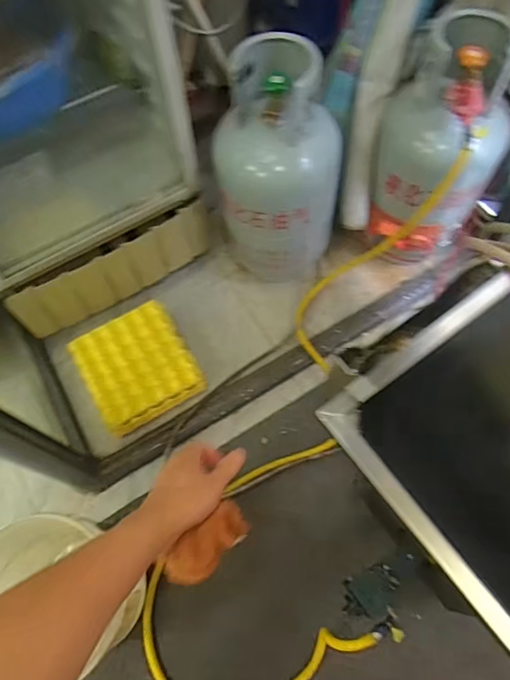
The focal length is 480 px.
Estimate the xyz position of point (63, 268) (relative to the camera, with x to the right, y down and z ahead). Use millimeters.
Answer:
(-496, -187, 1254)

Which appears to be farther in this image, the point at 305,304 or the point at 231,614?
the point at 305,304

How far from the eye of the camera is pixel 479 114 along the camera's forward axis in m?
1.11

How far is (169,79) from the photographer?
102.8 cm

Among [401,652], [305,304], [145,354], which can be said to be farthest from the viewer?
[305,304]

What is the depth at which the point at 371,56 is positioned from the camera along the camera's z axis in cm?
117.5

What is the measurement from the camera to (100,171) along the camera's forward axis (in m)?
1.32

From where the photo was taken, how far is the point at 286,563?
121.3 centimetres

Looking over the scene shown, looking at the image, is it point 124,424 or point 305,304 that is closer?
point 124,424

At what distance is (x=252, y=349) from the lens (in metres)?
1.47

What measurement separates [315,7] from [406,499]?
128.5cm

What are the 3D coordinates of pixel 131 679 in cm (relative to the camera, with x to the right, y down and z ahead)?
(-28.7, 78.7, 112.1)

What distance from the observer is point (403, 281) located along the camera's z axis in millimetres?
1566

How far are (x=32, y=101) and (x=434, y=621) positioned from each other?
151.7 cm

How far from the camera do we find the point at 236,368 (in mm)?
1435

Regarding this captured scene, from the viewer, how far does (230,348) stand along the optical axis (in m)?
1.47

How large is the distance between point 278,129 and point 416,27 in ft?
1.38

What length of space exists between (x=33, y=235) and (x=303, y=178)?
2.422 ft

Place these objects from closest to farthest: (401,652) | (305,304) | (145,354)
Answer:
(401,652) < (145,354) < (305,304)

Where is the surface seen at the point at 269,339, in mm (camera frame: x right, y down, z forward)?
(44, -1, 1477)

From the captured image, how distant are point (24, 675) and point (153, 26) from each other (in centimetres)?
101.4

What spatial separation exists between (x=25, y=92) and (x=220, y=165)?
18.48 inches

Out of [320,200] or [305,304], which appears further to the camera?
[305,304]
